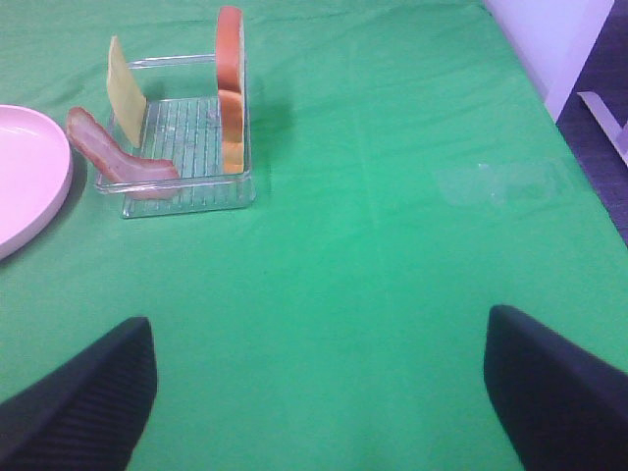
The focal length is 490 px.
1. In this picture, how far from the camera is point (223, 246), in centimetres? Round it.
about 43 centimetres
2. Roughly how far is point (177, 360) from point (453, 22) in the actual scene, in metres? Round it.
about 0.55 metres
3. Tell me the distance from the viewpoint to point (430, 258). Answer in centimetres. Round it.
about 42 centimetres
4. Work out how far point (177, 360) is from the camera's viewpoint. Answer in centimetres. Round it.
about 36 centimetres
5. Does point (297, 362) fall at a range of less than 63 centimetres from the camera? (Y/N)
Y
